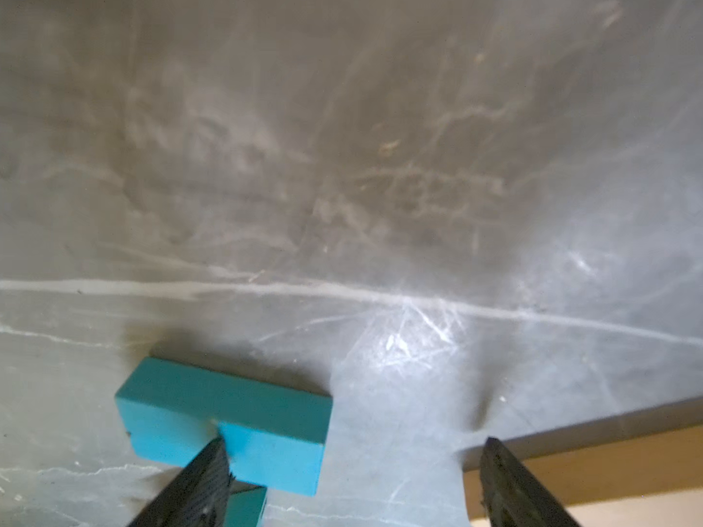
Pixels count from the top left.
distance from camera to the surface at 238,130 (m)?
About 0.066 m.
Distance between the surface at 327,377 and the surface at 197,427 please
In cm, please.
Roughly 4.0 cm.
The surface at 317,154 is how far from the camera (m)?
About 0.067 m.
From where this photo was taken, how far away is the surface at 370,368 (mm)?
95 mm or so.
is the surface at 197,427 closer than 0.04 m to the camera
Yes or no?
No.
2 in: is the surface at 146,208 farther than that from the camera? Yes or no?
Yes.
